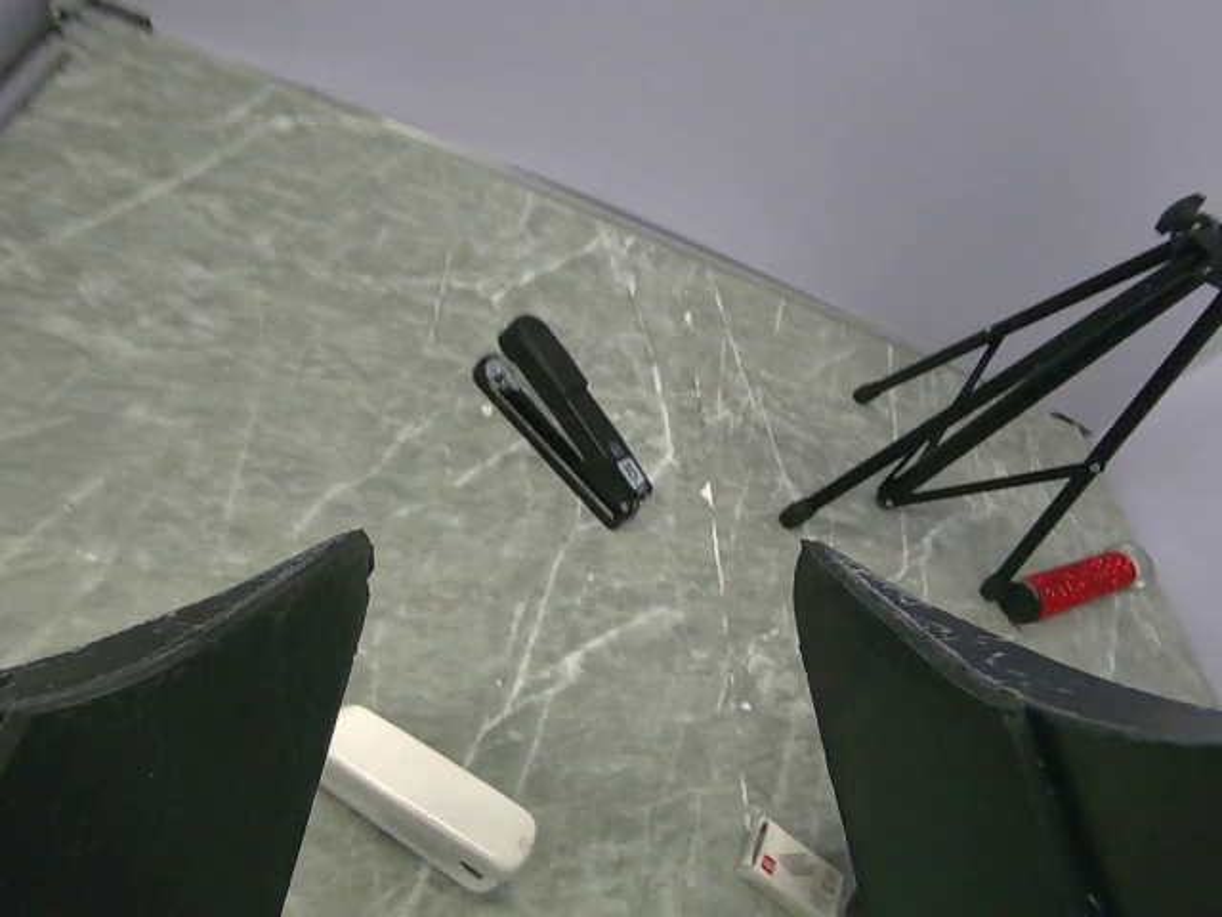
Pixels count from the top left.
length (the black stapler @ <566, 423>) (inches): 5.6
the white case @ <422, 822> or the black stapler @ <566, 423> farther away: black stapler
